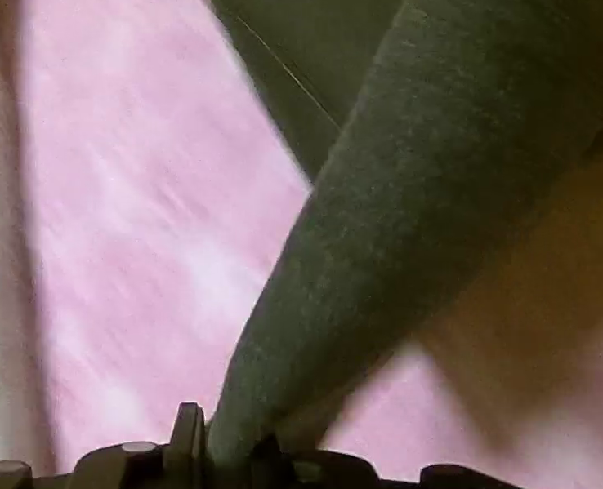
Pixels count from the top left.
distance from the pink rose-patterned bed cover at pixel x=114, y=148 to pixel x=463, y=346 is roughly 38 cm
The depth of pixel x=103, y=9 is 63 cm.
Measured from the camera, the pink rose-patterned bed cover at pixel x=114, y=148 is 56 cm away.
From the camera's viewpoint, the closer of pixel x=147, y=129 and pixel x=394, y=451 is pixel x=394, y=451.
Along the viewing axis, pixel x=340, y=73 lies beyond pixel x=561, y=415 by 10 cm.
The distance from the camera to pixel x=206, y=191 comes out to 49 cm.
